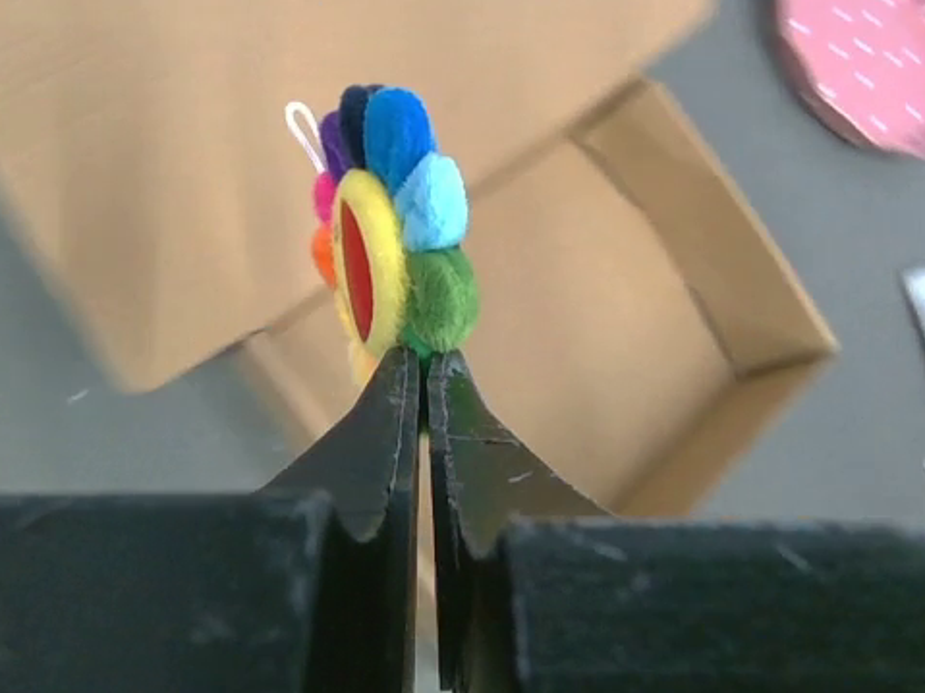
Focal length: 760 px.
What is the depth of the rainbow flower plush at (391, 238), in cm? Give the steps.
Real span ≈ 4.8 cm
Edges: (374, 85), (403, 344)
Span in pixels = √((403 - 374)² + (344 - 85)²) = 261 px
Depth = focal length · real span / span in pixels = 760 · 4.8 / 261 = 14.0 cm
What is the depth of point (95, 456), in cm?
32.2
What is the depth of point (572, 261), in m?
0.43
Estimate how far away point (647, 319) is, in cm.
44.5
